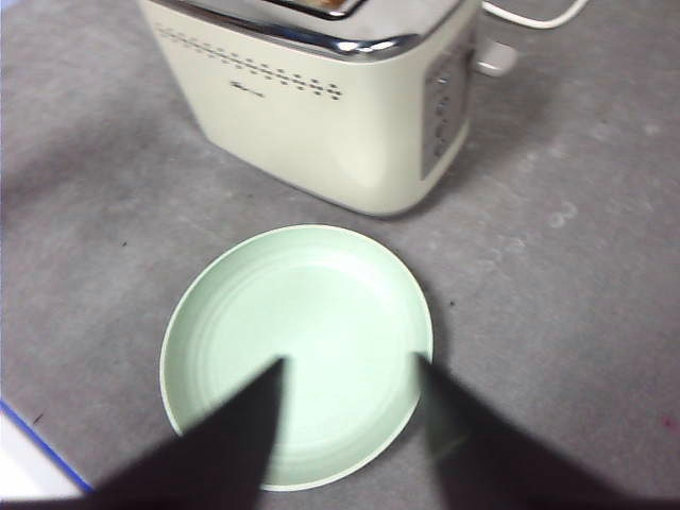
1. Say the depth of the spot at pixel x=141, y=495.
67 millimetres
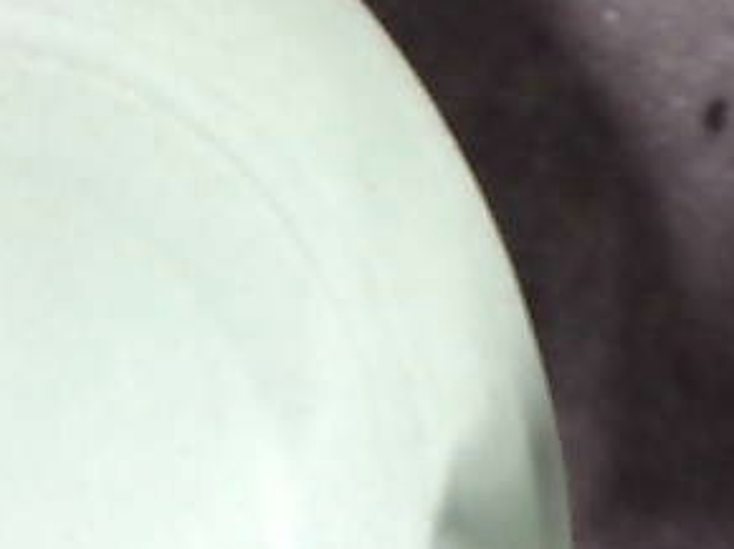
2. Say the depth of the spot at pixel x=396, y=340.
144 millimetres
